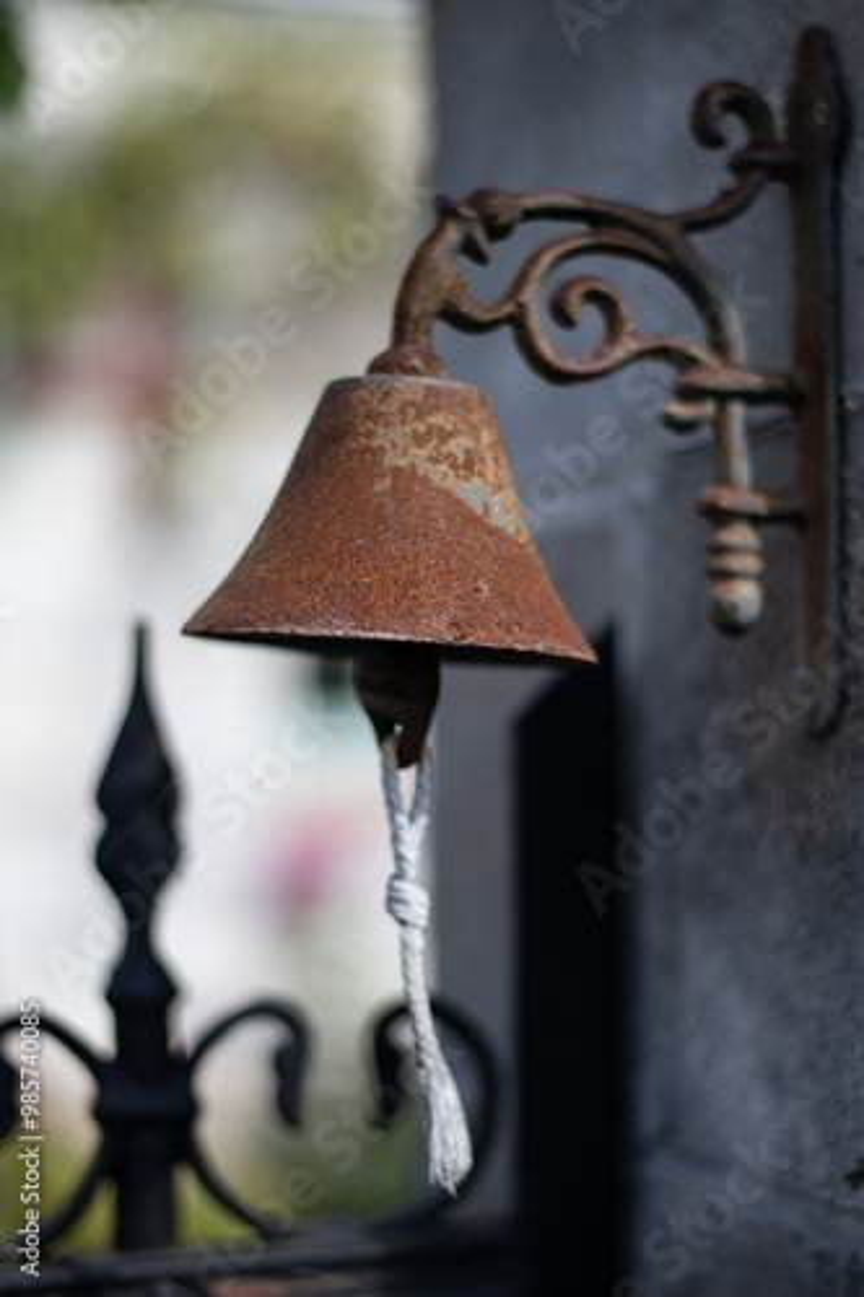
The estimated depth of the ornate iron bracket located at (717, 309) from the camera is eighty-four centimetres.
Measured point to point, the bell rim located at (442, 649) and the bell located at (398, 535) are six centimetres apart.
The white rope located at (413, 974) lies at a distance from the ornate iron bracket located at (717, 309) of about twenty-four centimetres.
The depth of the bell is seventy-eight centimetres.
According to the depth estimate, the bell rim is eighty-three centimetres from the camera.
